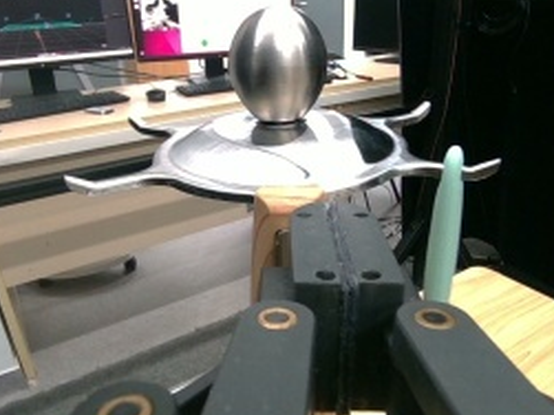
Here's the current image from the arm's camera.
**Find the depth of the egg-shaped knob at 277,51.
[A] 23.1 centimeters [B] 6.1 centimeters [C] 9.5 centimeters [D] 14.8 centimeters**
D

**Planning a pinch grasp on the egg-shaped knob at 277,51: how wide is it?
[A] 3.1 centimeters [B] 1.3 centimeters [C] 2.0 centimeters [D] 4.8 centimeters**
A

